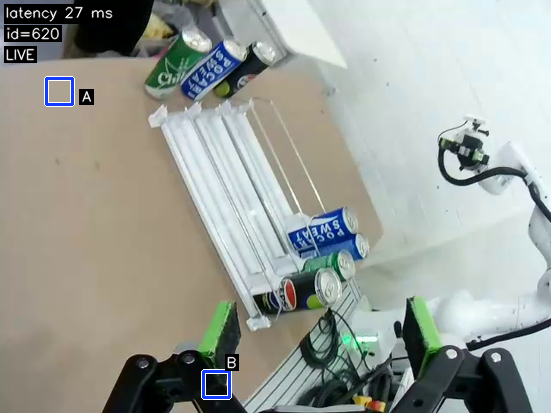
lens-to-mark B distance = 8.6 centimetres
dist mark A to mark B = 44.8 centimetres
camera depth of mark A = 34.9 centimetres
